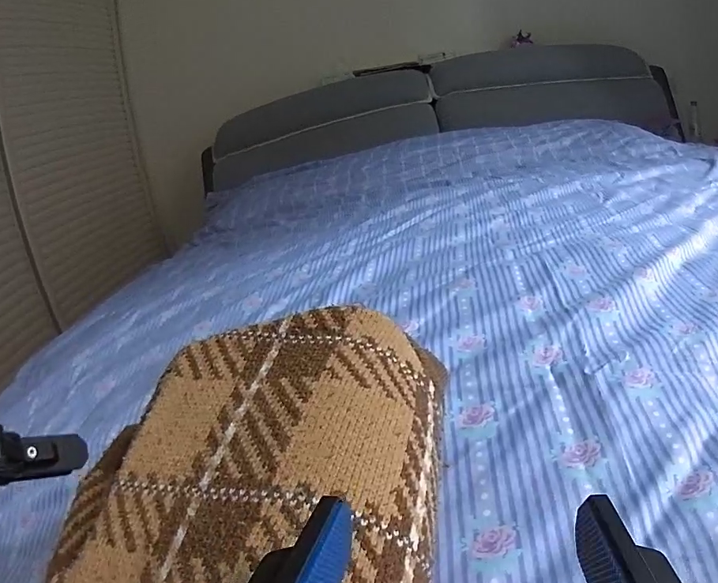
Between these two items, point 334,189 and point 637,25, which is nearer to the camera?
point 334,189

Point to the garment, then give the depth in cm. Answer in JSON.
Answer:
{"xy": [267, 430], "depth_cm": 18.8}

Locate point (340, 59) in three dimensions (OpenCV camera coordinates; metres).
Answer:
(-0.126, -1.015, 1.969)

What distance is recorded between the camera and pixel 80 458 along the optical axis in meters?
0.22

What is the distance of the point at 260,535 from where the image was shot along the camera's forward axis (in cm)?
14.2

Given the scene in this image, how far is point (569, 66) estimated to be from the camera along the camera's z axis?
1.63 metres

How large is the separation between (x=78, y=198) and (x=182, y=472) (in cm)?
193.0

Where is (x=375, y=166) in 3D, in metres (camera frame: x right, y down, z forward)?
(0.037, -0.355, 1.354)

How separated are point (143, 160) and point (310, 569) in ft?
8.17

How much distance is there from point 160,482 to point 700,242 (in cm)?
51.3

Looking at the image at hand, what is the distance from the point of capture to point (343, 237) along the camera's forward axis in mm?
755

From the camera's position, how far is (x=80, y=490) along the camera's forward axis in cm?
20.7

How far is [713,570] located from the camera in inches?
5.12

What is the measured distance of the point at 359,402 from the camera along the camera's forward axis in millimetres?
198

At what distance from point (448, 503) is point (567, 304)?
0.677ft

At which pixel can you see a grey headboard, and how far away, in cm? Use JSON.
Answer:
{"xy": [433, 107], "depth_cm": 174.1}

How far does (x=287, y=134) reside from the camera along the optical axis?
1.83 meters

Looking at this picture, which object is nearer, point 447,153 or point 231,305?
point 231,305

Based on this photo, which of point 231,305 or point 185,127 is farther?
point 185,127
